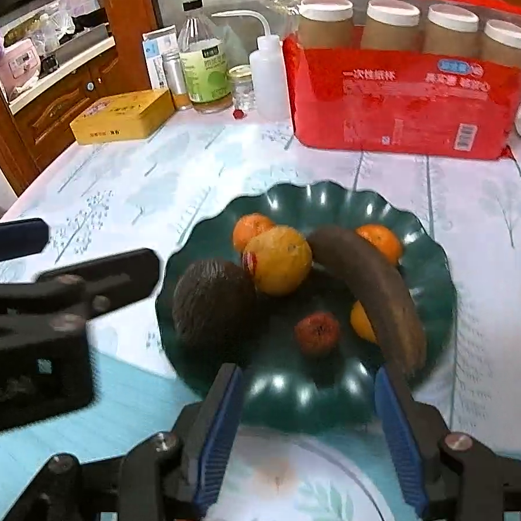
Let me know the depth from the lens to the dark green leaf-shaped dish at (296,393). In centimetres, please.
Estimated at 24.4 centimetres.
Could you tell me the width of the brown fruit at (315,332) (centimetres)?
About 3.2 centimetres across.
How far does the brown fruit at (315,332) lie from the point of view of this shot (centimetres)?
Close to 24.5 centimetres.
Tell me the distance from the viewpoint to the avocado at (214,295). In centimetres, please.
Roughly 24.1 centimetres from the viewpoint.
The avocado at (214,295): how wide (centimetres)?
My estimate is 6.1 centimetres.
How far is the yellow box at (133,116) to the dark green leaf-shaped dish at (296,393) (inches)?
The distance is about 19.3 inches.
